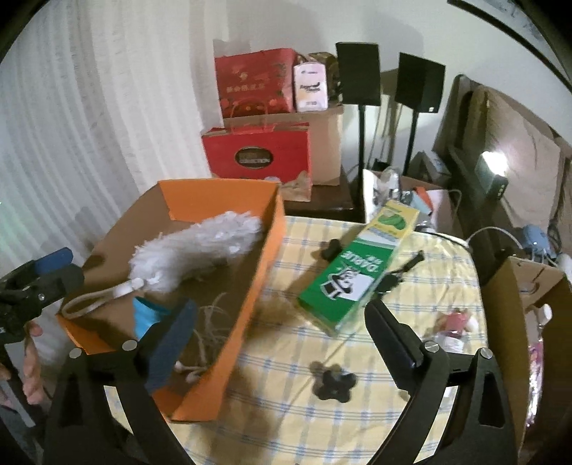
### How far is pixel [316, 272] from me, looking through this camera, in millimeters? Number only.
298

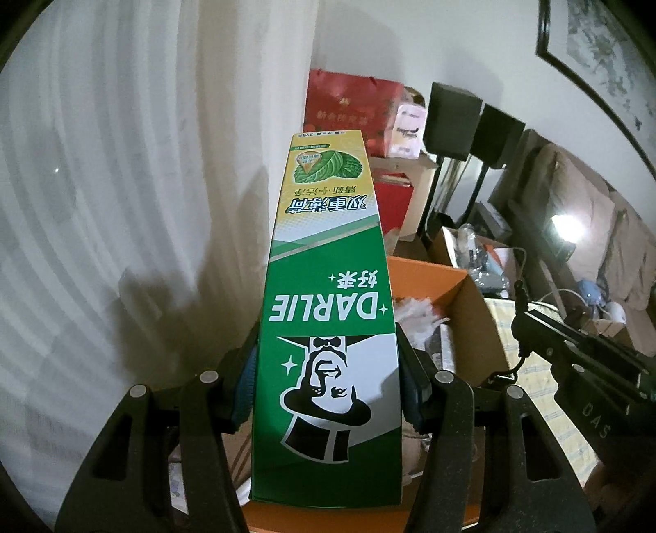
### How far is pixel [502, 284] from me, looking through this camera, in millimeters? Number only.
583

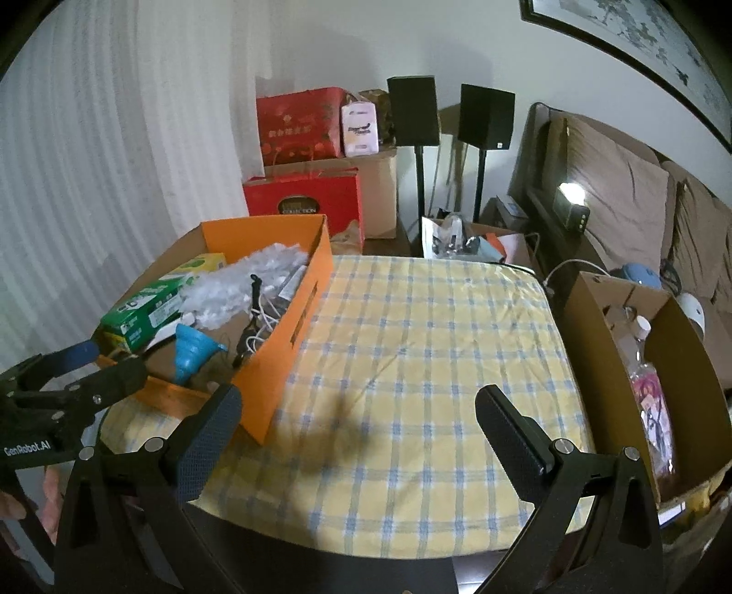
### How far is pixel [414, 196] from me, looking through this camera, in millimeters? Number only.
1058

